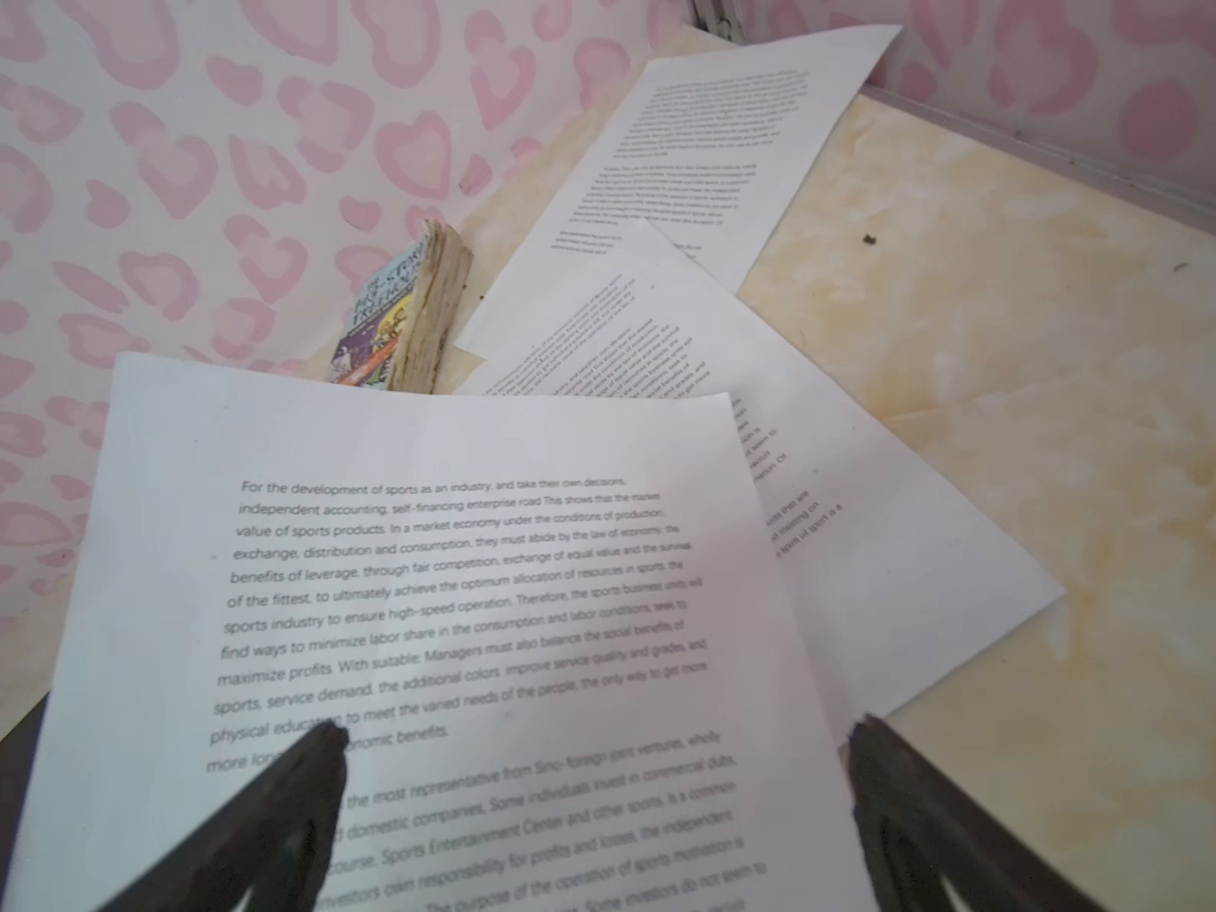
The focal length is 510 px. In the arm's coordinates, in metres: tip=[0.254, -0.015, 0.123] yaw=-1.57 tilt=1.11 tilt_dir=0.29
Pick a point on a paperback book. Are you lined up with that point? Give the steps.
Paperback book: pixel (404, 324)
Where the gripper would land if lowered vertically: (750, 773)
Gap right in the picture ≈ -0.215 m
Gap up in the picture ≈ 0.292 m
Picture right, in the arm's axes = (cos(yaw), sin(yaw)) = (cos(-1.57), sin(-1.57)) = (0.001, -1.000)
Picture up, in the arm's axes = (-sin(yaw), cos(yaw)) = (1.000, 0.001)
Move = gap right × picture right + gap up × picture up = -0.215 × (0.001, -1.000) + 0.292 × (1.000, 0.001) = (0.292, 0.215) m
Target = tip + move = (0.254, -0.015) + (0.292, 0.215) = (0.546, 0.200) m
Length of the move = √(0.292² + 0.215²) = 0.363 m
Lined up (within 0.02 m)? 0.363 ≥ 0.02, so no
